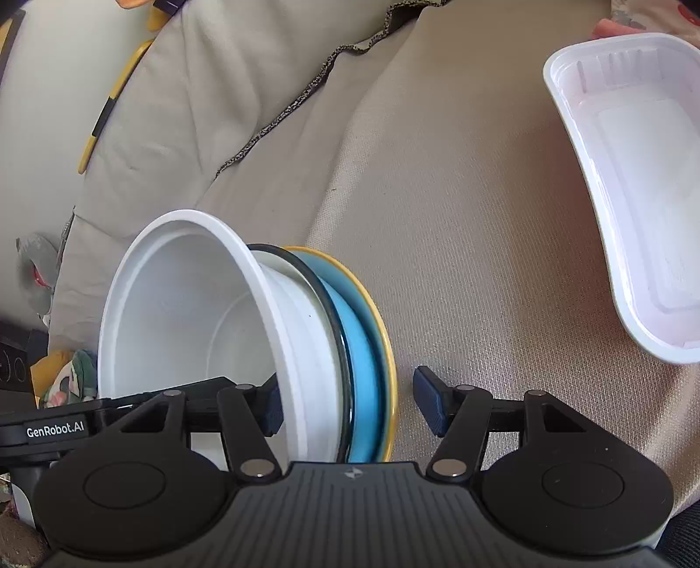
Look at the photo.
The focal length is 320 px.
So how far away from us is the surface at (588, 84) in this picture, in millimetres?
125 mm.
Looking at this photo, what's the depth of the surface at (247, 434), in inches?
2.6 in.
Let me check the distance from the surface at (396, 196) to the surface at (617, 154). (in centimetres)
14.8 cm.
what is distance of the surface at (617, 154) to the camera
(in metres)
0.119 m.
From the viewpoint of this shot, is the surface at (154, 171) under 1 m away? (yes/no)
Yes.
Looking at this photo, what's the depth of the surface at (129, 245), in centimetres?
65.8 cm.
